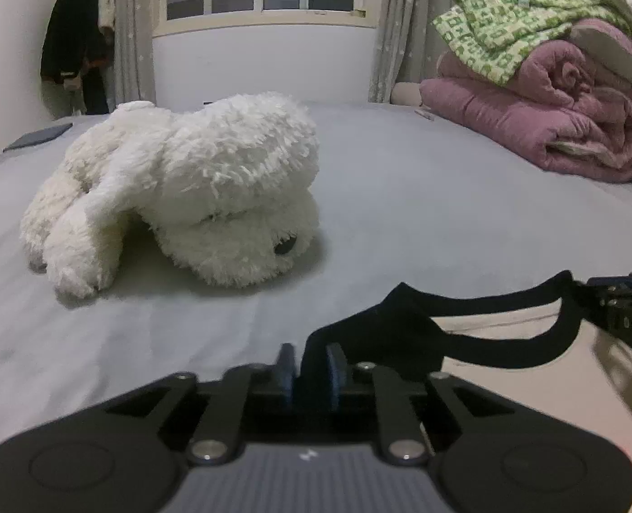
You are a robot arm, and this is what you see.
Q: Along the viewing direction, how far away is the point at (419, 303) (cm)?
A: 19 cm.
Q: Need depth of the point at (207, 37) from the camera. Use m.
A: Its depth is about 1.77 m.
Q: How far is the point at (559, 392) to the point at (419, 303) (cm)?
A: Somewhere around 10 cm.
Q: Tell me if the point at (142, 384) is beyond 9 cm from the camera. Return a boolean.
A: True
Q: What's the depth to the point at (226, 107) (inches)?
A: I'd estimate 7 in.
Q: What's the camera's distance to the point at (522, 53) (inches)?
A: Its depth is about 21 in.
